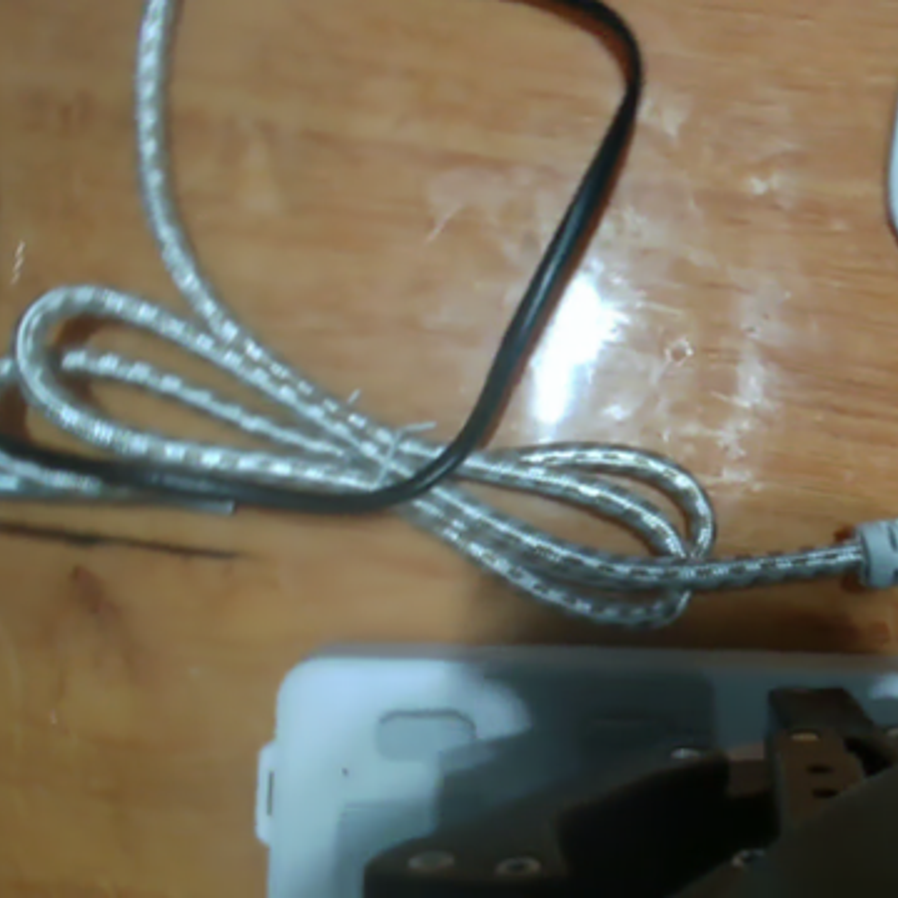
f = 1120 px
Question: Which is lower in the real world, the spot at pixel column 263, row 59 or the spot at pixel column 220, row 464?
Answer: the spot at pixel column 263, row 59

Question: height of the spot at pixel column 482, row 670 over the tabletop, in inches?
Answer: approximately 1.2 inches

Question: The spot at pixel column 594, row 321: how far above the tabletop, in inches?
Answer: approximately 0.0 inches

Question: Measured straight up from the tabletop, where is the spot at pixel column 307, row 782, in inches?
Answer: approximately 1.2 inches

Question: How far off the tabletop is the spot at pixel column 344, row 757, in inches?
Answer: approximately 1.2 inches

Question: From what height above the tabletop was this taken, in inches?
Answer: approximately 10.6 inches

